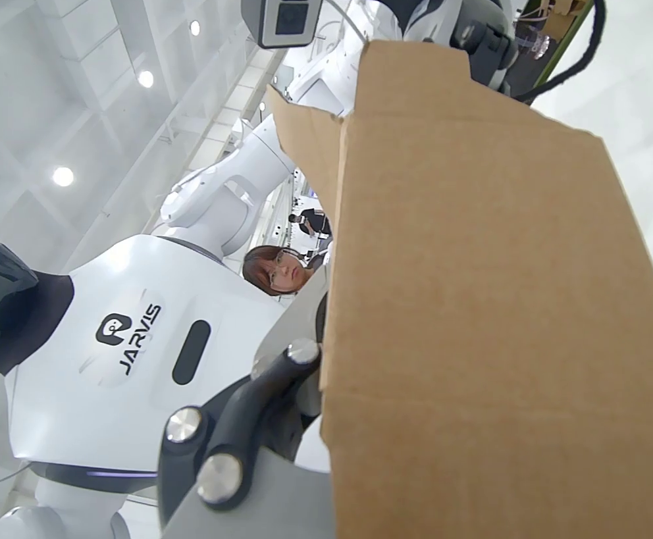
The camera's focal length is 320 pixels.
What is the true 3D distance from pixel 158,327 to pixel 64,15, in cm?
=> 498.8 cm
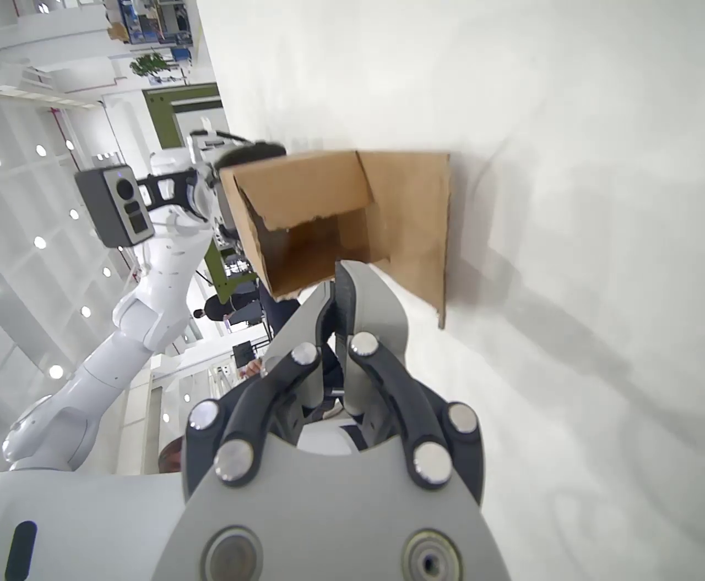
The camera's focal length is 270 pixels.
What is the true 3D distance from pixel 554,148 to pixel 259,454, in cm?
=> 11.0 cm
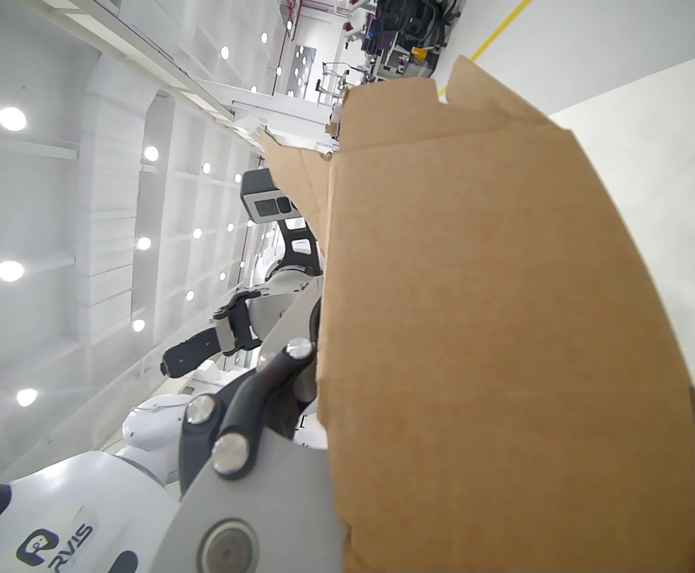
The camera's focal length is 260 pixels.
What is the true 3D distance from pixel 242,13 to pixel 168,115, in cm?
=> 261.3 cm
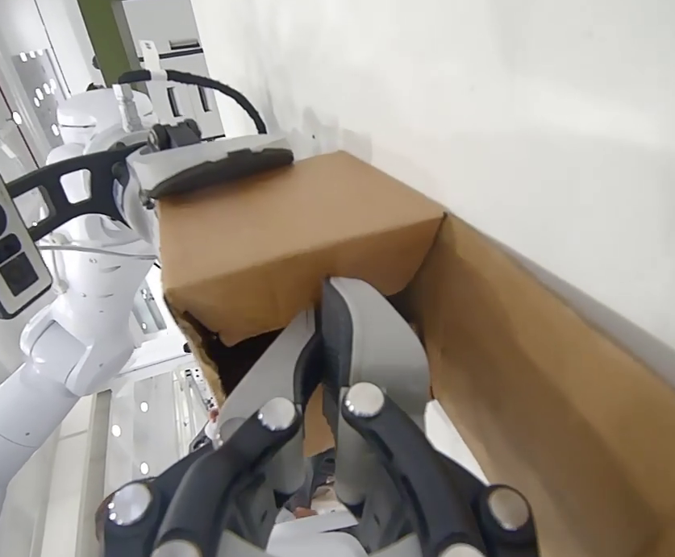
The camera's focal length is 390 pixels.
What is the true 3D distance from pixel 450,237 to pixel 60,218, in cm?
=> 23.3 cm
